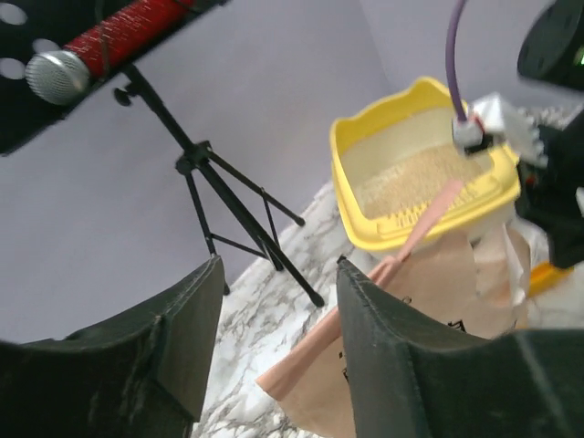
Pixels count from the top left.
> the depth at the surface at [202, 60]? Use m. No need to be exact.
about 0.66m
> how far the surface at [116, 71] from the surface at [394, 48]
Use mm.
about 724mm
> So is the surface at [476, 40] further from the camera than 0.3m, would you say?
yes
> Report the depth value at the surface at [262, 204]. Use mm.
about 773mm
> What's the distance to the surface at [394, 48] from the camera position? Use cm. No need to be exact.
about 89cm
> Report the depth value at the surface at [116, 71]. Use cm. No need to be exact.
about 40cm
